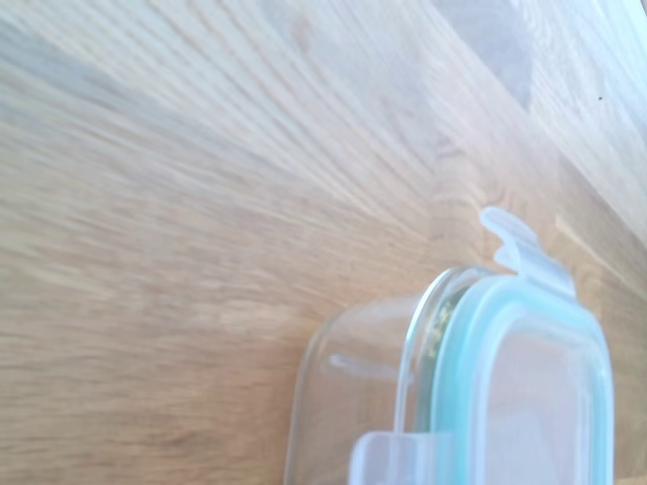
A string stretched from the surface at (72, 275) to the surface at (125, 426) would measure 0.037 meters.
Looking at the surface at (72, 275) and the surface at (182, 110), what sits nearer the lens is the surface at (72, 275).
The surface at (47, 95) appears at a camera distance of 0.131 meters.
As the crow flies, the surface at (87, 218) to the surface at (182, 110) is 0.040 meters.
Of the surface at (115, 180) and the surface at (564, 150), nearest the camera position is the surface at (115, 180).
